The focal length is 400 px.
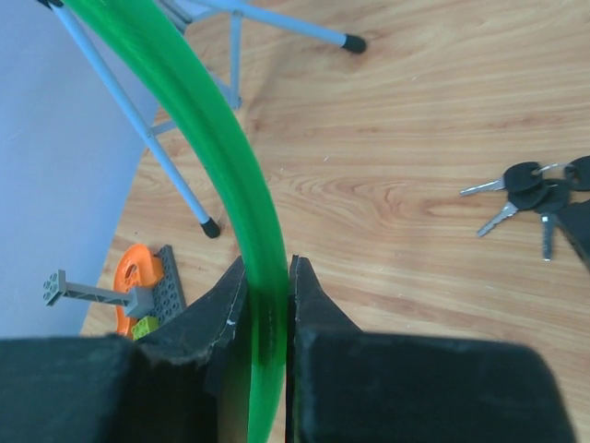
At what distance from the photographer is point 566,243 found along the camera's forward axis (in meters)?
0.294

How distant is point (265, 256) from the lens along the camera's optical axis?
0.339ft

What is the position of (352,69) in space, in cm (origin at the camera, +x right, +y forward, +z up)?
(6.9, 47.5, 18.2)

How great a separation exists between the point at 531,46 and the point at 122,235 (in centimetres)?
63.5

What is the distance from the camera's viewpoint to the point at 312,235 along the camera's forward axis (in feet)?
1.425

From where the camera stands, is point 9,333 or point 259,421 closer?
point 259,421

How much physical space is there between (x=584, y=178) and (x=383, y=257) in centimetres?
16.6

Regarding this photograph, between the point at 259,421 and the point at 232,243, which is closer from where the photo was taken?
the point at 259,421

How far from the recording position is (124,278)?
58.2 cm

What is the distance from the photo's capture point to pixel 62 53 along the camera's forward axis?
25.66 inches

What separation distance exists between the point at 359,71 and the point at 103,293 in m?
0.424

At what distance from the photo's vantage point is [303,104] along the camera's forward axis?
1.665 feet

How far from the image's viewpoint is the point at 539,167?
1.009ft

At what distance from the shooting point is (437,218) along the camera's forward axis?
357 mm

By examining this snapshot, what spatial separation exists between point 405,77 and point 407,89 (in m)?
0.017

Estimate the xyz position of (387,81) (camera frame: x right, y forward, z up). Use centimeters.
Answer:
(10.2, 43.7, 15.4)

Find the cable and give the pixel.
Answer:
(205,125)

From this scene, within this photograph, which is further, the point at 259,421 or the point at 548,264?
the point at 548,264
